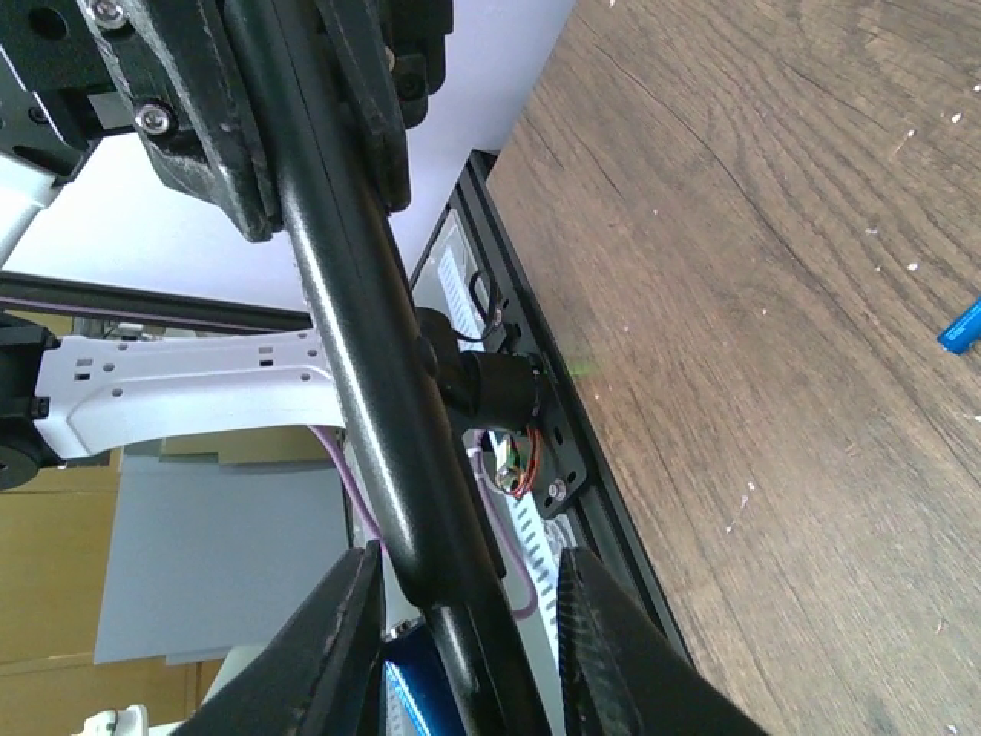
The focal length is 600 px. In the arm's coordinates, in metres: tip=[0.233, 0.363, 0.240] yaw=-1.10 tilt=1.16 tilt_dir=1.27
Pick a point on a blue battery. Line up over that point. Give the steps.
Blue battery: pixel (961, 333)
Going straight down, the gripper lands at: (497, 583)
Error right in the image ≈ -0.011 m (measured parallel to the ground, though from here the point appears right of the landing spot)
Error up in the image ≈ 0.081 m
Image right, in the arm's axes = (cos(yaw), sin(yaw)) = (cos(-1.10), sin(-1.10)) = (0.454, -0.891)
Image up, in the arm's axes = (-sin(yaw), cos(yaw)) = (0.891, 0.454)
Move = error right * image right + error up * image up = -0.011 * (0.454, -0.891) + 0.081 * (0.891, 0.454) = (0.067, 0.047) m
Goal = tip + move = (0.233, 0.363) + (0.067, 0.047) = (0.300, 0.410) m
Length of the move = sqrt(0.067^2 + 0.047^2) = 0.082 m
Lined up before the move (within 0.02 m)? 0.082 >= 0.02, so no
